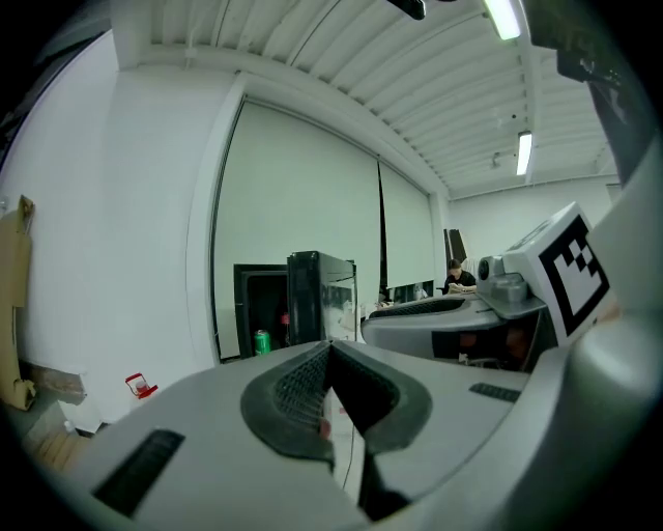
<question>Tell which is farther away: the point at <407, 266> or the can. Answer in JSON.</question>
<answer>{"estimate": "point at <407, 266>"}</answer>
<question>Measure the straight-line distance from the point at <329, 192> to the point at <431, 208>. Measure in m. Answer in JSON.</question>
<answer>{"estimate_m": 2.79}</answer>
